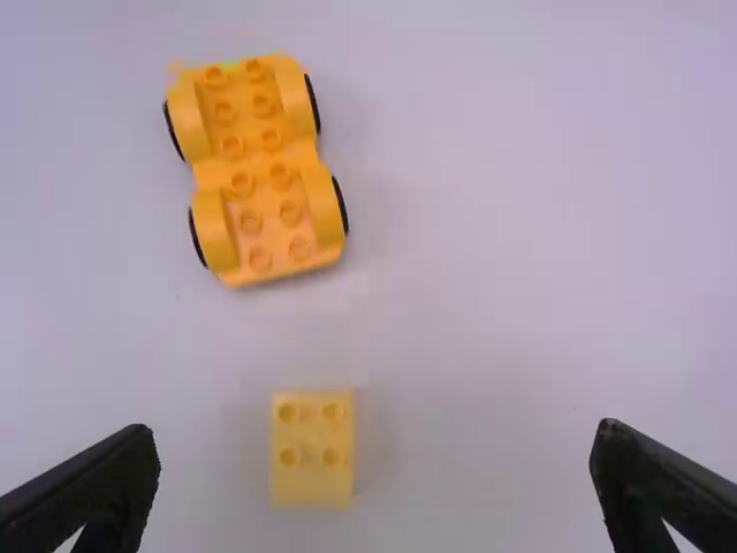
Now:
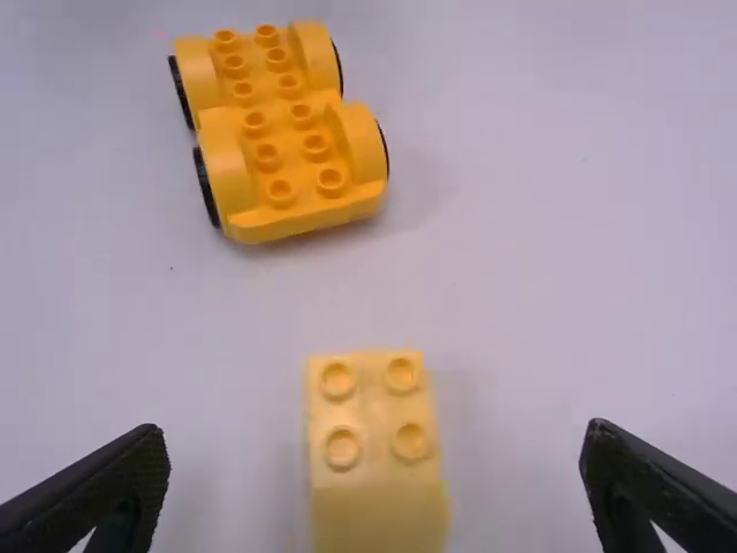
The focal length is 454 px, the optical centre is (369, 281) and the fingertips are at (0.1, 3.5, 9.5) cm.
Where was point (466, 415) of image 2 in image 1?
[384, 420]
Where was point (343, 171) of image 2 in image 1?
[309, 236]
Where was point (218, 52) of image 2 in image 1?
[209, 93]
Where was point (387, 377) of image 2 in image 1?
[322, 415]
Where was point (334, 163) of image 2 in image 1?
[302, 227]
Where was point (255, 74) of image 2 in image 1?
[241, 121]
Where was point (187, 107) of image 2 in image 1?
[180, 151]
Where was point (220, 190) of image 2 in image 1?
[208, 254]
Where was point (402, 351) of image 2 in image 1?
[334, 399]
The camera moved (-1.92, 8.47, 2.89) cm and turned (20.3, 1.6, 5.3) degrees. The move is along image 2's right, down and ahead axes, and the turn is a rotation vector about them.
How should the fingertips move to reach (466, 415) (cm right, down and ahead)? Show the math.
In image 1: (384, 420)
Lens distortion: small
Corrected for the turn = (384, 420) rotated by (-20.3, -1.6, -5.3) degrees = (397, 625)
Disparity in y = 625 - 415 = 210 px
Pixels from centre = 625 - 281 = 344 px
Depth = (focal length * move down - pixels from centre * move ahead) / disparity = (454 * 8.47 - 344 * 2.89) / 210 = (3845.38 - 994.16) / 210 = 2851.22 / 210 = 13.6 cm
Right of the camera = (x - centre x) * depth / focal length = (466 - 369) * 13.6 / 454 = 2.9 cm
Down from the camera = (y - centre y) * depth / focal length = (415 - 281) * 13.6 / 454 = 4.0 cm
From the fingertips = (right, down, depth) - fingertips = (2.9, 4.0, 13.6) - (0.1, 3.5, 9.5) = (2.8, 0.5, 4.1) cm
Is that point where the fingertips would close? no
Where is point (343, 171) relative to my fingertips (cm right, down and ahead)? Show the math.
In image 1: (309, 236)
Lens distortion: small
Corrected for the turn = (309, 236) rotated by (-20.3, -1.6, -5.3) degrees = (298, 406)
Disparity in y = 406 - 171 = 235 px
Pixels from centre = 406 - 281 = 125 px
Depth = (focal length * move down - pixels from centre * move ahead) / disparity = (454 * 8.47 - 125 * 2.89) / 235 = (3845.38 - 361.25) / 235 = 3484.13 / 235 = 14.8 cm
Right of the camera = (x - centre x) * depth / focal length = (343 - 369) * 14.8 / 454 = -0.8 cm
Down from the camera = (y - centre y) * depth / focal length = (171 - 281) * 14.8 / 454 = -3.6 cm
From the fingertips = (right, down, depth) - fingertips = (-0.8, -3.6, 14.8) - (0.1, 3.5, 9.5) = (-0.9, -7.1, 5.3) cm
Is that point where the fingertips would close? no
